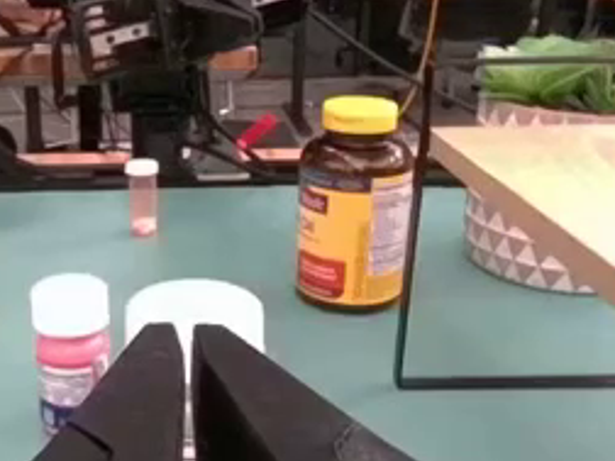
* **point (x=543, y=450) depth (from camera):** 42.2 cm.
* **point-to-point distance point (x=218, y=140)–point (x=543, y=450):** 46.9 cm.
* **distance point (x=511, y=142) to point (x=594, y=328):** 20.9 cm.
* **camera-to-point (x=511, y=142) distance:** 39.0 cm.
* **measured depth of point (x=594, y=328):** 55.2 cm.
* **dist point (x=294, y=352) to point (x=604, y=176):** 21.8 cm.
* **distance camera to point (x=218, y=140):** 79.7 cm.
